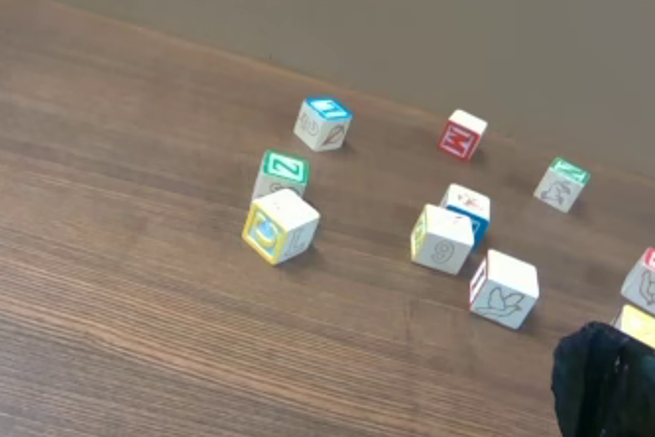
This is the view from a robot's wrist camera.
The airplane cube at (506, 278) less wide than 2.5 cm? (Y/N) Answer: N.
